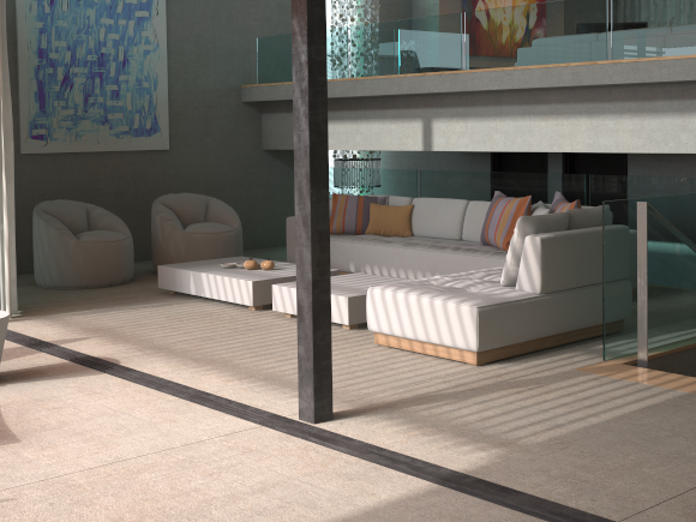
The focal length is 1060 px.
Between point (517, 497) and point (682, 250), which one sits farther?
point (682, 250)

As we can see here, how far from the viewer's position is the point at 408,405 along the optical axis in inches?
220

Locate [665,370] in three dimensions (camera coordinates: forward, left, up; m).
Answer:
(6.76, -2.02, -0.69)

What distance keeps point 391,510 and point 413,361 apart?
2.48 metres

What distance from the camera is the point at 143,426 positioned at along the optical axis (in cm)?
539

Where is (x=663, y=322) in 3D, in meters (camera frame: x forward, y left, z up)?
(6.90, -2.05, -0.40)

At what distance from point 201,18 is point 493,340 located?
6.99 metres

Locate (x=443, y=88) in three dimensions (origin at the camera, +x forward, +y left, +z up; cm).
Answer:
(1000, -91, 165)

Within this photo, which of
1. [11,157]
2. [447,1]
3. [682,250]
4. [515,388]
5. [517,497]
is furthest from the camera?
[447,1]

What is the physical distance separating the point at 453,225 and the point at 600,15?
2324mm

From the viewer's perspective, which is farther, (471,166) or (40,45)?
(471,166)

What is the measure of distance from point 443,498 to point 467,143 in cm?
636

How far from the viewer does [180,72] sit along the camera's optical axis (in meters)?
12.0

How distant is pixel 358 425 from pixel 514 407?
2.78 ft

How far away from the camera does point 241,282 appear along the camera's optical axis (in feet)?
28.0

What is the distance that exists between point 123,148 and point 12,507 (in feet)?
25.1

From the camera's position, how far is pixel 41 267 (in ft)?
32.6

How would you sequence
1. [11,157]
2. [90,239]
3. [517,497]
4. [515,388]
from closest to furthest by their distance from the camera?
[517,497], [515,388], [11,157], [90,239]

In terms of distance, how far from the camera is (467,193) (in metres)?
11.0

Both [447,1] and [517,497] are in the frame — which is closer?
[517,497]

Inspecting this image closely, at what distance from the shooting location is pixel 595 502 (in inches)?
163

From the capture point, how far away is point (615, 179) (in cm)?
957

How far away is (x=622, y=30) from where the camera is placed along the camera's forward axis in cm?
866
